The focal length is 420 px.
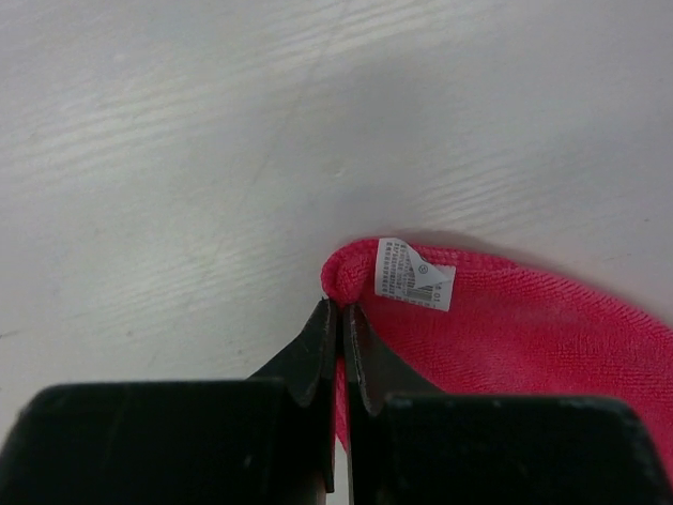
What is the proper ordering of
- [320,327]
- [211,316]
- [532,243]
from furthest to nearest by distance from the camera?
[211,316] > [532,243] > [320,327]

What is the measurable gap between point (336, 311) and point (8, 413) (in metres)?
0.165

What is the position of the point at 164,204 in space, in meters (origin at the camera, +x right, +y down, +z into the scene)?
(-0.059, -0.016, 0.145)

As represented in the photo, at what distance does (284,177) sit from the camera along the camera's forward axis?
0.453ft

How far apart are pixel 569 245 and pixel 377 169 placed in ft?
0.227

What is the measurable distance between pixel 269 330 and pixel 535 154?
0.110 m

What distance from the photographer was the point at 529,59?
11.9 cm

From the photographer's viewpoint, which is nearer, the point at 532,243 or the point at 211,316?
the point at 532,243

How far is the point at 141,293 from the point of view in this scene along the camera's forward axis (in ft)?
0.521

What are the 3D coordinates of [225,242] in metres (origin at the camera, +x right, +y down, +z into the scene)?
(-0.039, -0.004, 0.148)

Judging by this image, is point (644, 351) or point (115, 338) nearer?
point (644, 351)

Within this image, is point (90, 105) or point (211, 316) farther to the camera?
point (211, 316)

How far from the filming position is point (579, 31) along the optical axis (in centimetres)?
11.6

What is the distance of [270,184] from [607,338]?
0.126 meters

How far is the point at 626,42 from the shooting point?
11.6 centimetres

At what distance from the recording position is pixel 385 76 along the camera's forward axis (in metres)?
0.124

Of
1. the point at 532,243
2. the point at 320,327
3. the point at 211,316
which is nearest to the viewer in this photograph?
the point at 320,327

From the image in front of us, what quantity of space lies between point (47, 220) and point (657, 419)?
0.758 ft

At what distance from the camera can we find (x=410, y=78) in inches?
4.88

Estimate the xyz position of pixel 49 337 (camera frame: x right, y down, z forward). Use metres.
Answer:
(-0.116, 0.035, 0.170)

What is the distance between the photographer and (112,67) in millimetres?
130

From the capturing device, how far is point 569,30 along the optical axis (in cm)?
11.6

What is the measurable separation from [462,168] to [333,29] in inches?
2.22
